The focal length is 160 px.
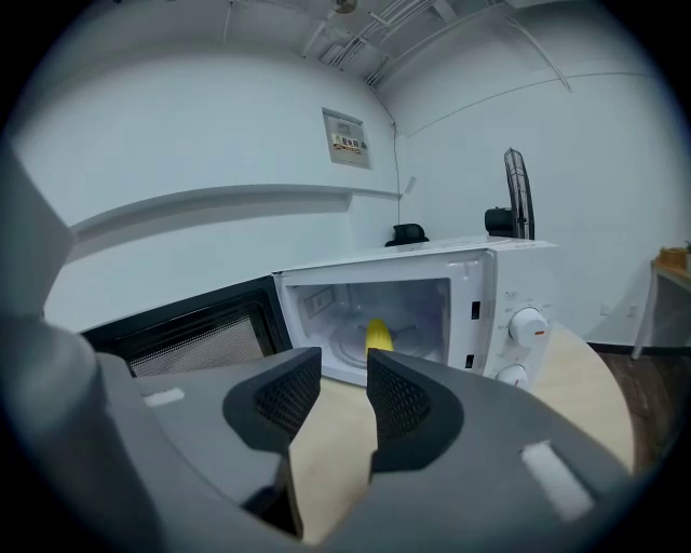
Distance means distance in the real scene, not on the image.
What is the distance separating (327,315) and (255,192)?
3.058ft

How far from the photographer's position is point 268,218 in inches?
38.97

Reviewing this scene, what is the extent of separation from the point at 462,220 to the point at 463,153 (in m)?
0.608

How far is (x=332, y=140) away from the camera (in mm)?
1112

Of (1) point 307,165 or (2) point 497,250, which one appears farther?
(1) point 307,165

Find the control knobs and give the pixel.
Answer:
[526, 324]

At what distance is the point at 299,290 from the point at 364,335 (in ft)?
0.663

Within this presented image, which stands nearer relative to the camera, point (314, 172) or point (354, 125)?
point (314, 172)

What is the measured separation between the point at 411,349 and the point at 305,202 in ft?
3.754

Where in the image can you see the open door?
(184, 329)

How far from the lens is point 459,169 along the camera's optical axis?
1.139m

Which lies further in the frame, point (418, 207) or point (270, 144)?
point (418, 207)

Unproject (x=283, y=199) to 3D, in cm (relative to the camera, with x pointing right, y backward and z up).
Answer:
(-43.0, -103.7, 49.1)

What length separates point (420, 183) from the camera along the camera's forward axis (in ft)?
4.785

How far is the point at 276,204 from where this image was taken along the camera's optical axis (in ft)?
3.333

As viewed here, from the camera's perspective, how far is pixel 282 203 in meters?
1.036

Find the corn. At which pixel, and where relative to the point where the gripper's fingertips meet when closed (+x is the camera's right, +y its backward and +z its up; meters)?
(379, 333), offset (0.076, -0.209, -0.076)

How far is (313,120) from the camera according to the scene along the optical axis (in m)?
0.976

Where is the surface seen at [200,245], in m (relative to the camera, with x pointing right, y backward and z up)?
(-0.849, -0.761, 0.142)

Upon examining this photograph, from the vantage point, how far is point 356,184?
1.222m
